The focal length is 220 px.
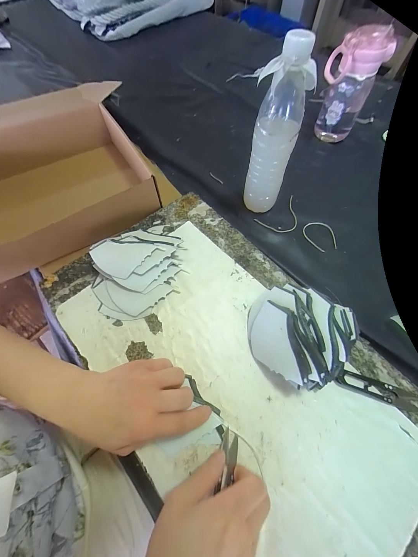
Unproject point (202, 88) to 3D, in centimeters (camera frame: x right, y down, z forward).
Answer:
(-2.2, -59.9, 69.6)

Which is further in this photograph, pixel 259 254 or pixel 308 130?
pixel 308 130

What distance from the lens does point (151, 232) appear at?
1.204ft

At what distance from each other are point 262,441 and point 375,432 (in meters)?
0.132

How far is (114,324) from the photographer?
1.007ft

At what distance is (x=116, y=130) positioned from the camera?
0.416 metres

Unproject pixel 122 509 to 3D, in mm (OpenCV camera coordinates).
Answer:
(-125, 331, 313)

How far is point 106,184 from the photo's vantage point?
1.599 feet

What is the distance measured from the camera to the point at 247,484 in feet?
0.644

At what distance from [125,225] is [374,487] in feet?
1.582

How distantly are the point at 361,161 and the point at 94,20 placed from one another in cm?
105.8

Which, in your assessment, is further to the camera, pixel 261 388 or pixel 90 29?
pixel 90 29

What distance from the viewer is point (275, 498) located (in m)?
0.224

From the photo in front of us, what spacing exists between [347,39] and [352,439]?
65.5 cm

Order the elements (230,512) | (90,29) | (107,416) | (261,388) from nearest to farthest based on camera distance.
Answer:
(230,512) < (107,416) < (261,388) < (90,29)

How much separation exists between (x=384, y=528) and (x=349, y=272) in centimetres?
30.7

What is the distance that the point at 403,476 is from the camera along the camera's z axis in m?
0.235

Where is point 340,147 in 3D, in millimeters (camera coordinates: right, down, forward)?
(321, -319, 538)

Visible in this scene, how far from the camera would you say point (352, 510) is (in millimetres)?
222

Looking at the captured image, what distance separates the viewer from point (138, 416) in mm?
209

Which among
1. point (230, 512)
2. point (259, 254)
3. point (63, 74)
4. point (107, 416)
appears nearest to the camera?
point (230, 512)

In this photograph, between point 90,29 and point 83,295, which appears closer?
point 83,295

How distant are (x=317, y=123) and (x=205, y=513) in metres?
0.743
